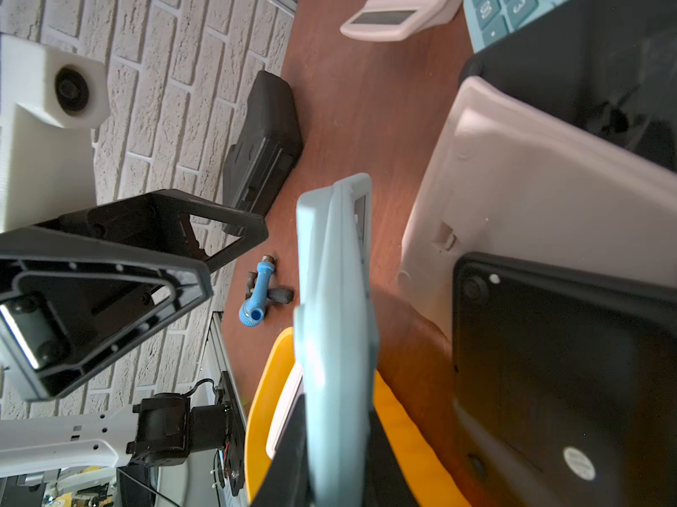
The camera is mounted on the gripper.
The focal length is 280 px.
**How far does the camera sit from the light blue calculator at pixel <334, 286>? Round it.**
Looks like 7 centimetres.

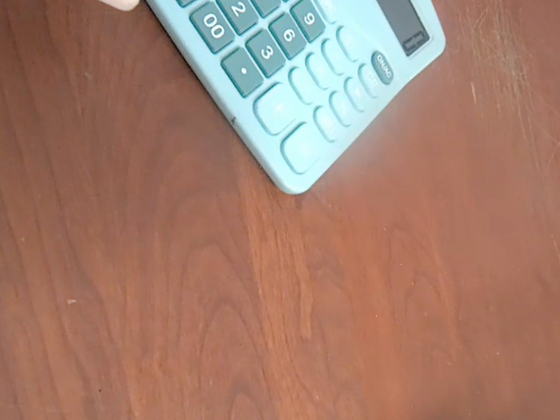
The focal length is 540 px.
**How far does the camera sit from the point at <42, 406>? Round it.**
Looks like 20 centimetres.

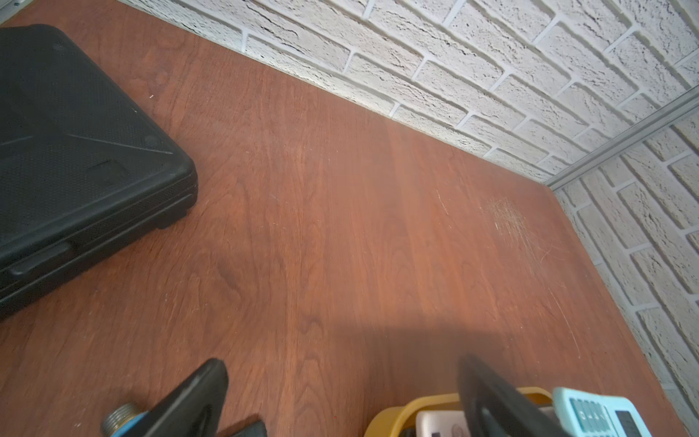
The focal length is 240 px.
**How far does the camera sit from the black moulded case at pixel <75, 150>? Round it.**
Looks like 18 centimetres.

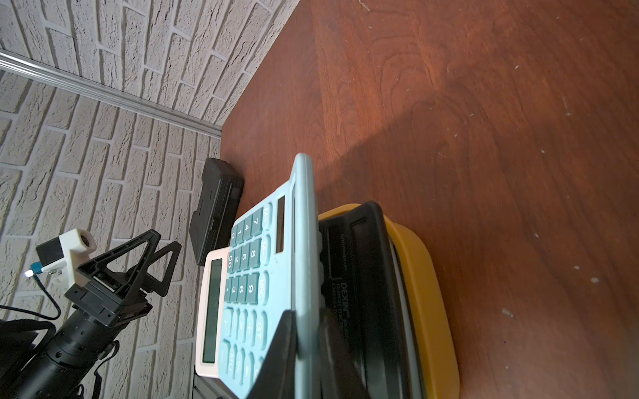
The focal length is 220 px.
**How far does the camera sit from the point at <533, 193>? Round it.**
Looks like 15 centimetres.

